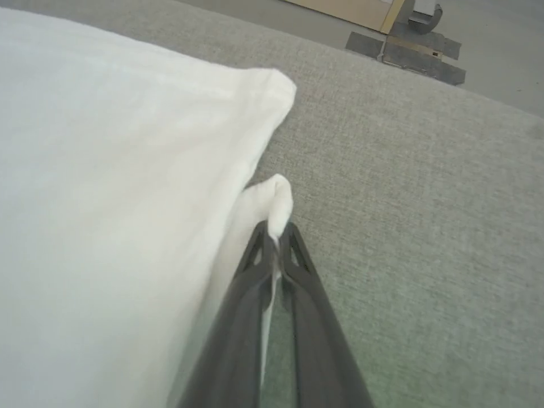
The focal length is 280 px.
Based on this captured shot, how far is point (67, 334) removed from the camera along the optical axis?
8.4 centimetres

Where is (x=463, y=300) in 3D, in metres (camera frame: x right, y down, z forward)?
(0.067, 0.034, 0.097)

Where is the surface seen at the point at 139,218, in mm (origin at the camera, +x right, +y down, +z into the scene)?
(-49, 5, 101)

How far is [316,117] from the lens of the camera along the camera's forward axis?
0.12m

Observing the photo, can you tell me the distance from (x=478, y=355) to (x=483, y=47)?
746 millimetres

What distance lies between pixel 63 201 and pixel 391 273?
124 millimetres

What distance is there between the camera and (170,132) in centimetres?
11.7

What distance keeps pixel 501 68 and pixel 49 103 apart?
785mm

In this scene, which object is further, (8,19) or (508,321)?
(8,19)

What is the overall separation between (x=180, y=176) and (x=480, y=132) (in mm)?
136

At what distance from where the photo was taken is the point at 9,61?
0.12 meters

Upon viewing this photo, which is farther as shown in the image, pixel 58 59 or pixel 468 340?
pixel 58 59

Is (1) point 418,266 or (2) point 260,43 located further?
(2) point 260,43

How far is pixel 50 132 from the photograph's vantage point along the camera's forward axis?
0.365ft

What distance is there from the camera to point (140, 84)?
124 millimetres

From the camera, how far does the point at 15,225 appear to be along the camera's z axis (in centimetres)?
9.6

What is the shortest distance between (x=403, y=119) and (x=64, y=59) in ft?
0.52

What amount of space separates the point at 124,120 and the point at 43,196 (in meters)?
0.04

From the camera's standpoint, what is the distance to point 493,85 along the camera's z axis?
1.863ft

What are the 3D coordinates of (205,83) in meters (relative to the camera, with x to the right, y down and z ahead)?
(-0.031, -0.056, 0.127)

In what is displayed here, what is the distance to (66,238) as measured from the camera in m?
0.10
